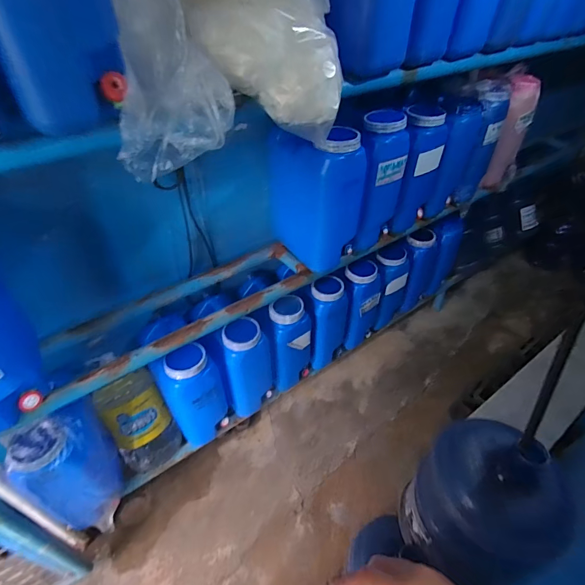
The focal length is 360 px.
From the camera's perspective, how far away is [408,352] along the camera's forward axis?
1.919 metres

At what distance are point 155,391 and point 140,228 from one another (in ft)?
1.748

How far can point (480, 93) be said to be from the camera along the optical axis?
51.17 inches

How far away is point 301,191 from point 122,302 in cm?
62.6

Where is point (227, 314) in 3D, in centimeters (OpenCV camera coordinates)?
(-18.7, 6.4, 103.4)

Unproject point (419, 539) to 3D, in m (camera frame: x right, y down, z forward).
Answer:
(0.288, 0.562, 0.820)

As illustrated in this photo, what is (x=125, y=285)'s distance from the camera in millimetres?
1051

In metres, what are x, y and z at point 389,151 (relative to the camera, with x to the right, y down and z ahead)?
(0.278, -0.405, 1.031)

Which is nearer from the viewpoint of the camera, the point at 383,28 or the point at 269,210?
the point at 383,28

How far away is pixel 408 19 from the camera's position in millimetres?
827

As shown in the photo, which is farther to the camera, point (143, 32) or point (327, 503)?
point (327, 503)

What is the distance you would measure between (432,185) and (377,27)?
61.5 cm

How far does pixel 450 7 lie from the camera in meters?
0.907

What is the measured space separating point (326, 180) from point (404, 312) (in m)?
1.048

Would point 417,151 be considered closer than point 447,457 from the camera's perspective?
No

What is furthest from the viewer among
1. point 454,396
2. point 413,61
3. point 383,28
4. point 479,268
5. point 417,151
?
point 479,268

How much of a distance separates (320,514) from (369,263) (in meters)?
0.936

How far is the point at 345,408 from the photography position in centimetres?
159.0

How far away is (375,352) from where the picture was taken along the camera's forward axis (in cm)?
176.4

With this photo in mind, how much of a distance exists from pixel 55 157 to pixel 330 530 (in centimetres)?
133.8

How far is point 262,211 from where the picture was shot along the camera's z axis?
1.231 metres

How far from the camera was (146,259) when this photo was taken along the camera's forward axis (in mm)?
1063

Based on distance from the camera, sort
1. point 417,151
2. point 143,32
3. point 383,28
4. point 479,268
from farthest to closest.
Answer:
point 479,268 → point 417,151 → point 383,28 → point 143,32
